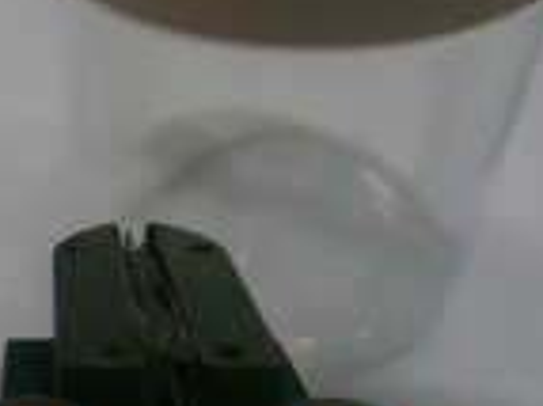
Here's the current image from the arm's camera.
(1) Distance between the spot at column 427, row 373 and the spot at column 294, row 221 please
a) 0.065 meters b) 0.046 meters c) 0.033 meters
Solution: b
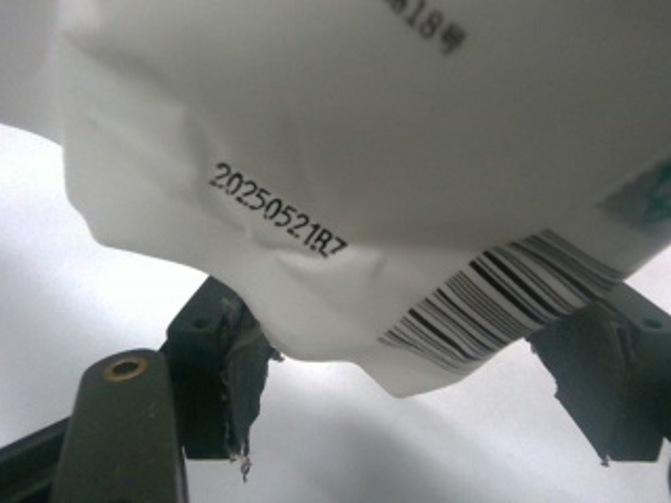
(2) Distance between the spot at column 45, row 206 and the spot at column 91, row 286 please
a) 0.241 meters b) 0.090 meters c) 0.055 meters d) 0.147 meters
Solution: c
